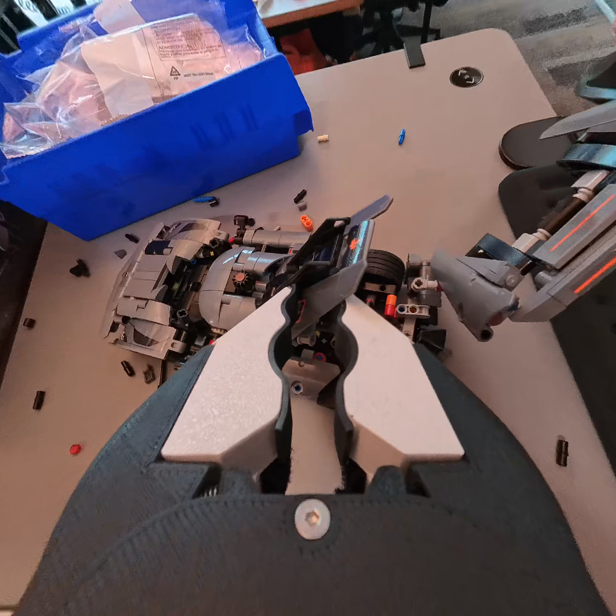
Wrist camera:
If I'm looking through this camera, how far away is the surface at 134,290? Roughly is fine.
roughly 0.24 m

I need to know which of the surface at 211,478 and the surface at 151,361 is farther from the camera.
the surface at 151,361

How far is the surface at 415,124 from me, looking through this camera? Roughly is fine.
roughly 0.32 m

